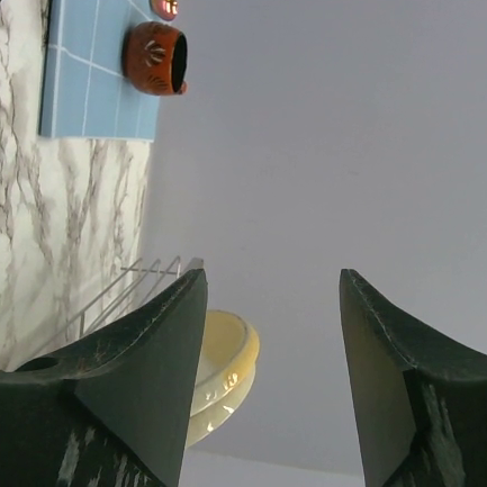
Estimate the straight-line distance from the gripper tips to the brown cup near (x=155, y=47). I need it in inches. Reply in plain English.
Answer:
The brown cup near (x=155, y=47) lies roughly 16.5 in from the fingertips.
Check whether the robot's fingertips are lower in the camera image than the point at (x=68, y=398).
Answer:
No.
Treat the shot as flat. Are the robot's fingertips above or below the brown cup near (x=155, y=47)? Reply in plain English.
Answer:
In the shot, the robot's fingertips are below the brown cup near (x=155, y=47).
